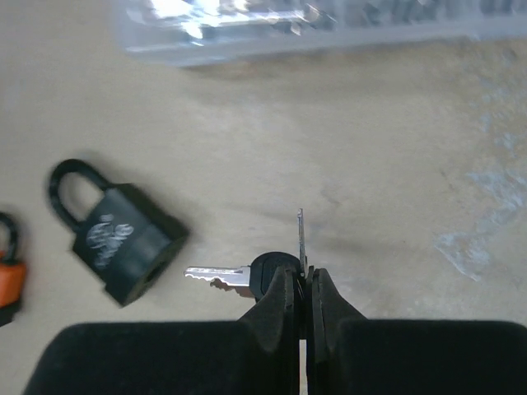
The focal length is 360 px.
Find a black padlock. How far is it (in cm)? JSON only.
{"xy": [129, 236], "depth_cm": 19.1}
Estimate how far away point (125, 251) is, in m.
0.192
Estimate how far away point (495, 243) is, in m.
0.186
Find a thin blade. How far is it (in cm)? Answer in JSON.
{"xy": [231, 276], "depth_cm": 16.9}
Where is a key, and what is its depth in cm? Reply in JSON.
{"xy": [253, 276], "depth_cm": 15.8}
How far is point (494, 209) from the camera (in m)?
0.183
